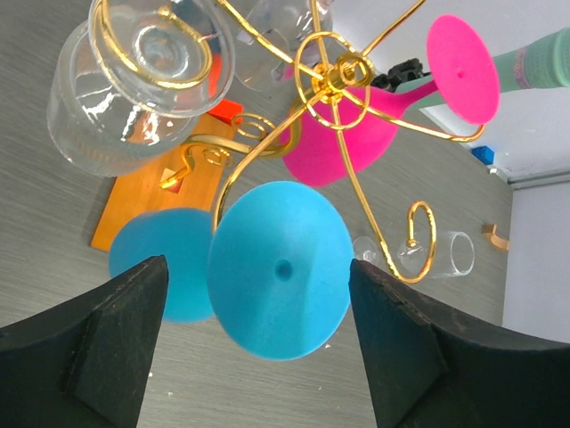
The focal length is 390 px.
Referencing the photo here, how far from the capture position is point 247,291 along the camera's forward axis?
153mm

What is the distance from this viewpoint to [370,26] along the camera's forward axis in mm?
684

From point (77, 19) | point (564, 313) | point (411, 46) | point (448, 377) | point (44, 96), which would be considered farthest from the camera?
point (564, 313)

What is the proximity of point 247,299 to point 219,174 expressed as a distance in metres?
0.372

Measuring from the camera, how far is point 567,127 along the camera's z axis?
2.665 feet

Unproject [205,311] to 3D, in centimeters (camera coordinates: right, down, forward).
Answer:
(-4.9, 6.0, 23.5)

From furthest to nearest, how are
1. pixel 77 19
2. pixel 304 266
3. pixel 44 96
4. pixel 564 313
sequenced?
pixel 564 313 → pixel 77 19 → pixel 44 96 → pixel 304 266

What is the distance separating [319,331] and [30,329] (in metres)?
0.118

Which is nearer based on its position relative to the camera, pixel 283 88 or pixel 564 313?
pixel 283 88

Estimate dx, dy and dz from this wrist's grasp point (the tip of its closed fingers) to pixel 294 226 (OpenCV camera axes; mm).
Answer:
(15, -13, 19)

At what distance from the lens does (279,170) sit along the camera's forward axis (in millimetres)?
590

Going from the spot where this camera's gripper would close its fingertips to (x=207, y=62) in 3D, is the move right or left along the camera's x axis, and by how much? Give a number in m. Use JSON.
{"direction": "left", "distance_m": 0.020}

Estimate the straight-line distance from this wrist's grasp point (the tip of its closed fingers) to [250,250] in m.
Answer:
0.008

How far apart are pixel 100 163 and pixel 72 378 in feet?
0.502

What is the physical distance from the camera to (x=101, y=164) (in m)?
0.202

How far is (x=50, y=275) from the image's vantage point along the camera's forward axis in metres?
0.395

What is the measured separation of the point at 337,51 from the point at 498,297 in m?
0.881

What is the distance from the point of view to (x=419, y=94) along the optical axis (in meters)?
0.285

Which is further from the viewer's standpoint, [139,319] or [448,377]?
[139,319]

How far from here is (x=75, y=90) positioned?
16.2cm

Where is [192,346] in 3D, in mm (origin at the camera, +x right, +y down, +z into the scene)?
(-117, 166, 477)

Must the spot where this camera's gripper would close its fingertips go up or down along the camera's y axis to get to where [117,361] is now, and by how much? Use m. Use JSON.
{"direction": "down", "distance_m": 0.019}

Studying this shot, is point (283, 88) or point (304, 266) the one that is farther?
point (283, 88)

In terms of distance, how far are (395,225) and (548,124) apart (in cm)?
40.2

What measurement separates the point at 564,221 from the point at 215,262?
3.406 ft

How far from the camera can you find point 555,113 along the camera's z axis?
2.576 ft

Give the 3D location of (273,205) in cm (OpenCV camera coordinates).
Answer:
(-0.5, -0.4, 16.2)
